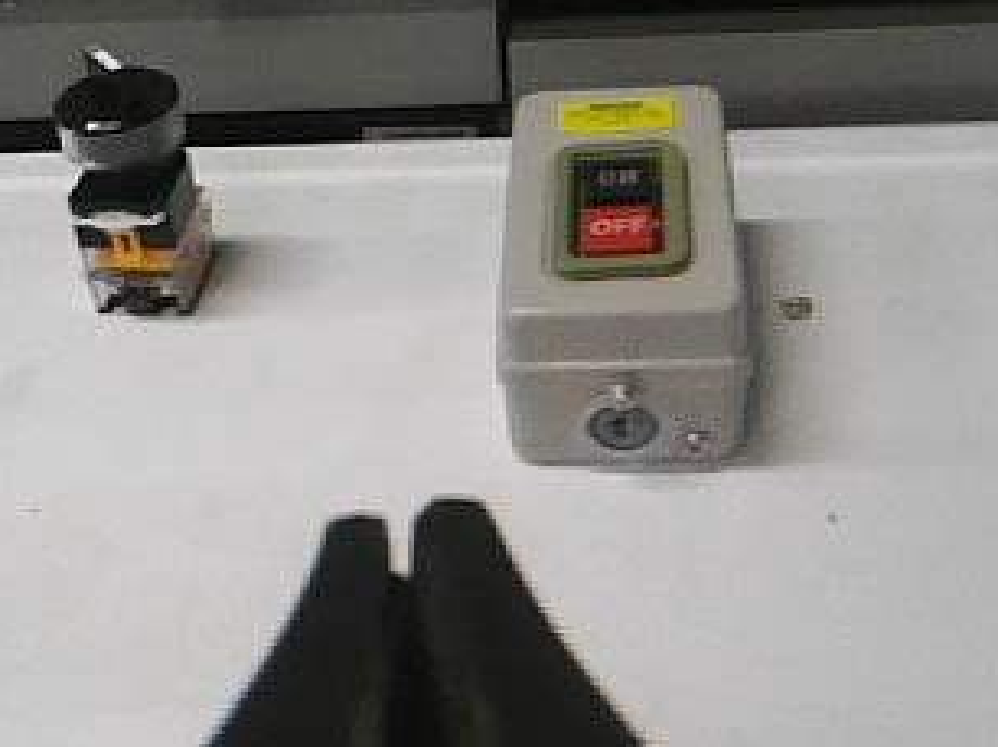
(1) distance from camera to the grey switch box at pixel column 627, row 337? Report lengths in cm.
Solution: 36.7
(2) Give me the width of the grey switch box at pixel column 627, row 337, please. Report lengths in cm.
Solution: 5.6
